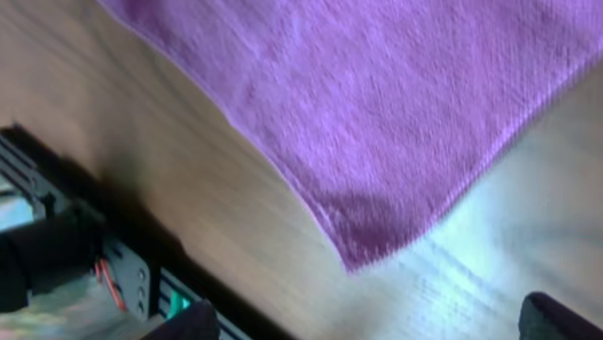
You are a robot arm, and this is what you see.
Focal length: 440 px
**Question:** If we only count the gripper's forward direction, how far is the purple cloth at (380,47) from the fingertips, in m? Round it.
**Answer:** 0.17

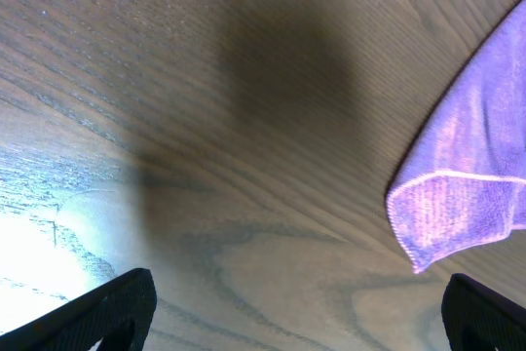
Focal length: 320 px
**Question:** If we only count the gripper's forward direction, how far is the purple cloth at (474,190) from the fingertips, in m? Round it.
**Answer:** 0.18

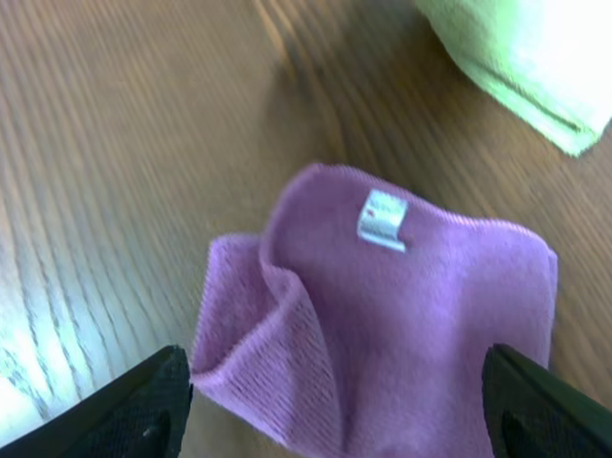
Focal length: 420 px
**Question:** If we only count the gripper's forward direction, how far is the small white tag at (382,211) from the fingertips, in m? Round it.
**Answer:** 0.11

